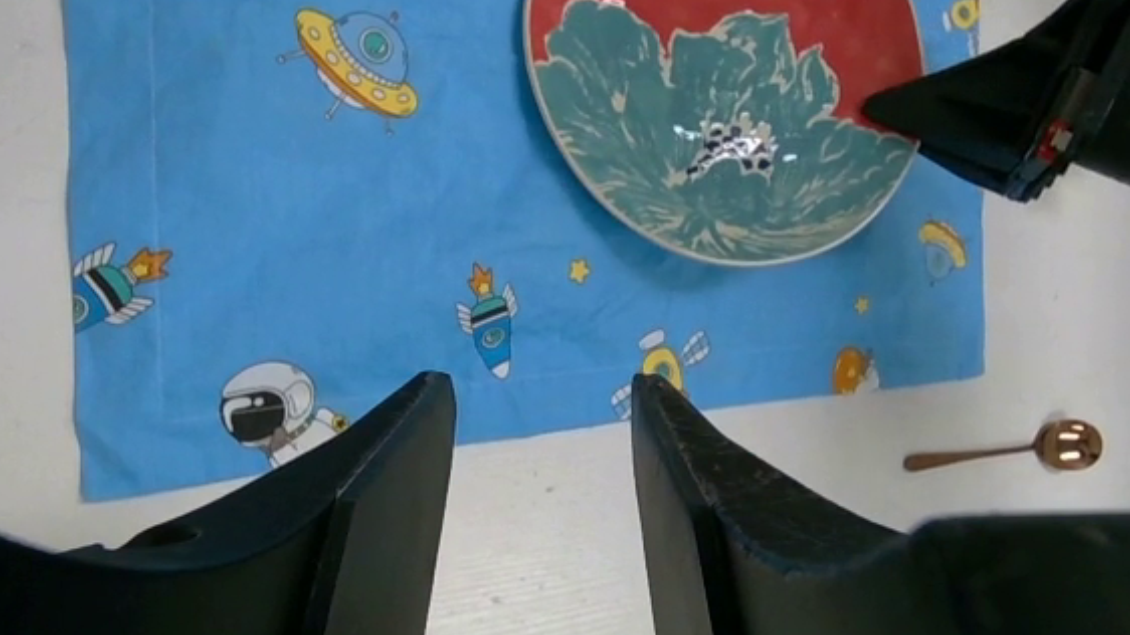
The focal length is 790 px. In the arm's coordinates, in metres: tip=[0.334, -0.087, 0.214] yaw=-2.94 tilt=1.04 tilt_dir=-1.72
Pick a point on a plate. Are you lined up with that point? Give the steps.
Plate: pixel (724, 51)
Spot straight below the gripper: (311, 367)
Offset right in the picture ≈ 0.206 m
Offset up in the picture ≈ 0.162 m
Picture right, in the arm's axes = (cos(yaw), sin(yaw)) = (cos(-2.94), sin(-2.94)) = (-0.980, -0.200)
Picture up, in the arm's axes = (-sin(yaw), cos(yaw)) = (0.200, -0.980)
Move = offset right × picture right + offset up × picture up = 0.206 × (-0.980, -0.200) + 0.162 × (0.200, -0.980) = (-0.169, -0.200) m
Target = tip + move = (0.334, -0.087) + (-0.169, -0.200) = (0.165, -0.287) m
Distance to move = √((-0.169)² + (-0.200)²) = 0.262 m
Lined up (within 0.02 m)? 0.262 ≥ 0.02, so no
